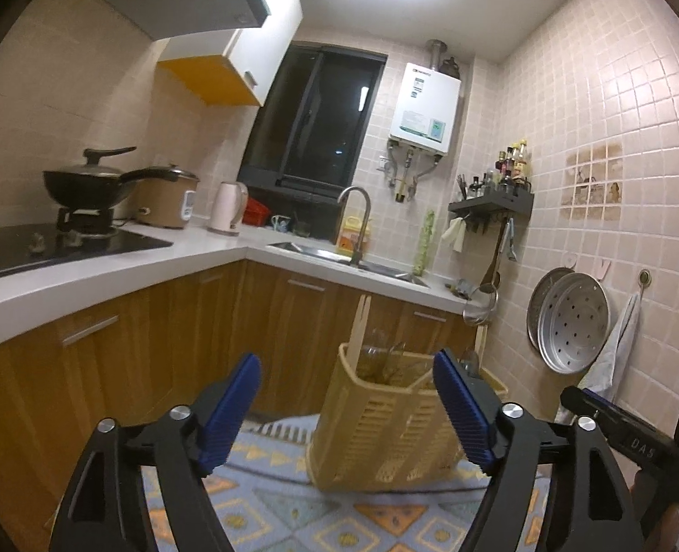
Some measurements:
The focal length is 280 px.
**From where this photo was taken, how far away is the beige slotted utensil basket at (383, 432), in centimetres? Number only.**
22.1

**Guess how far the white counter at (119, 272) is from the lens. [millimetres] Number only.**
388

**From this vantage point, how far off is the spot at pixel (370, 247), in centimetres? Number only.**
163.0

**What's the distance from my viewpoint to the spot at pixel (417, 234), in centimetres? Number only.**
160.4

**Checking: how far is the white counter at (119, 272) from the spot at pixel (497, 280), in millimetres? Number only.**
1158

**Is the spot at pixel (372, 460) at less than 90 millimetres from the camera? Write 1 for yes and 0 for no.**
0

